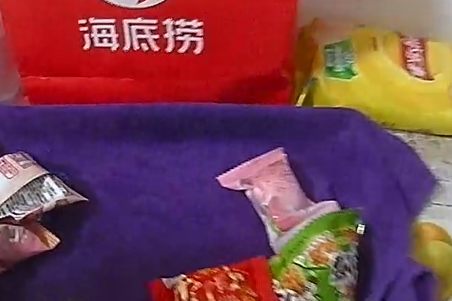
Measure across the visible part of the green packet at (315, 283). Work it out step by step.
Physical size ≈ 4.5 cm
Edges: (274, 279), (355, 288)
Apparent size = √((355 - 274)² + (288 - 279)²) = 81 px
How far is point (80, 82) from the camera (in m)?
0.38
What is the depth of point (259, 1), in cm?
30.9
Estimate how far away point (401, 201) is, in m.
0.30
